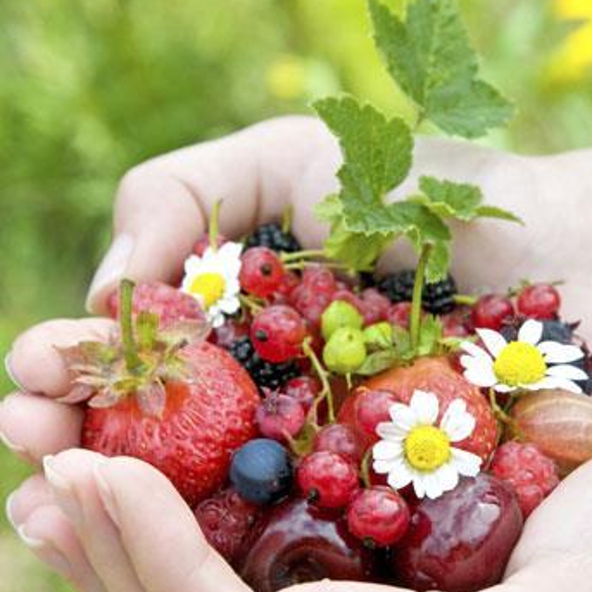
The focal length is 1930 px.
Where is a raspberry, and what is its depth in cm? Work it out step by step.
Pixel: (525, 473)
Endpoints: (503, 444), (544, 497)
Apparent span = √((544 - 503)² + (497 - 444)²) = 67 px
True span ≈ 1.2 cm
Depth = focal length × true span / apparent span = 1930 × 1.2 / 67 = 34.6 cm
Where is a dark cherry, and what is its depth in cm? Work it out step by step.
Pixel: (302, 549)
Endpoints: (247, 553), (368, 549)
Apparent span = √((368 - 247)² + (553 - 549)²) = 121 px
True span ≈ 2.1 cm
Depth = focal length × true span / apparent span = 1930 × 2.1 / 121 = 33.5 cm
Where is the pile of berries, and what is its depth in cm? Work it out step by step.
Pixel: (342, 415)
Endpoints: (73, 368), (591, 456)
Apparent span = √((591 - 73)² + (456 - 368)²) = 525 px
True span ≈ 9.3 cm
Depth = focal length × true span / apparent span = 1930 × 9.3 / 525 = 34.2 cm
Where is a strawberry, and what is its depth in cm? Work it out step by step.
Pixel: (164, 401)
Endpoints: (85, 342), (233, 451)
Apparent span = √((233 - 85)² + (451 - 342)²) = 184 px
True span ≈ 3.3 cm
Depth = focal length × true span / apparent span = 1930 × 3.3 / 184 = 34.6 cm
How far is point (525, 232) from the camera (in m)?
0.410
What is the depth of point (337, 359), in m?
0.350
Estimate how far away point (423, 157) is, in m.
0.410
